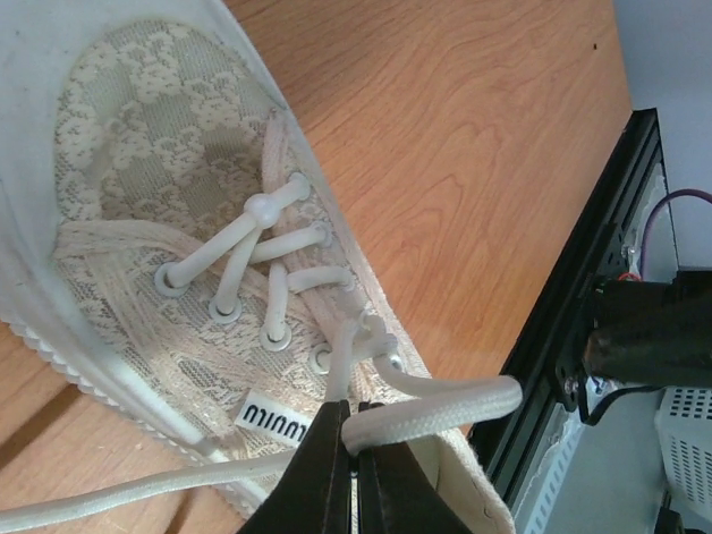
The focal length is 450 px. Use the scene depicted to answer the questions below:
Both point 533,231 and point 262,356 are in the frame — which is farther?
point 533,231

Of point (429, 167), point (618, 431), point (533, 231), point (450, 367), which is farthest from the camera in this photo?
point (618, 431)

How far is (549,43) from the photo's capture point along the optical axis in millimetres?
360

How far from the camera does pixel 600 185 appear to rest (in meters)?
0.457

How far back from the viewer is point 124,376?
11.1 centimetres

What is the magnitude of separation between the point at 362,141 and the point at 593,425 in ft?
1.293

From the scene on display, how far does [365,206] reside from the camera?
0.225m

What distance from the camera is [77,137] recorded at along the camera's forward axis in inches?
3.80

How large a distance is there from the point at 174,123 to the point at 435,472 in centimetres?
15.3

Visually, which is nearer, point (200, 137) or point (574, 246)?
point (200, 137)

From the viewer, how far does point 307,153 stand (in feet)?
0.466

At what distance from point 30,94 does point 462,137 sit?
23.8cm

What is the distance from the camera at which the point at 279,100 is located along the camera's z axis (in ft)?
0.441

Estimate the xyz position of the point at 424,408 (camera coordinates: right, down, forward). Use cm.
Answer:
(1.1, 2.2, 6.9)

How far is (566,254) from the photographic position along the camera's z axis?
40.1 cm

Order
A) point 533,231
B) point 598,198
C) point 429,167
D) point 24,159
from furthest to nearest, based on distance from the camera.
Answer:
1. point 598,198
2. point 533,231
3. point 429,167
4. point 24,159

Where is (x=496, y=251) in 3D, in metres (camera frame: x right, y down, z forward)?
(0.099, -0.011, 0.313)

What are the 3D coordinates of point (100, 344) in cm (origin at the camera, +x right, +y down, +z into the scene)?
(-6.2, 1.9, 10.6)

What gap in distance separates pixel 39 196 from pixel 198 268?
1.47 inches

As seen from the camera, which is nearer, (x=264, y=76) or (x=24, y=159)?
(x=24, y=159)

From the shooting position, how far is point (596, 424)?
44.8cm

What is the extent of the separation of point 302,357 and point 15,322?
3.00 inches

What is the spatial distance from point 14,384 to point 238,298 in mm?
74
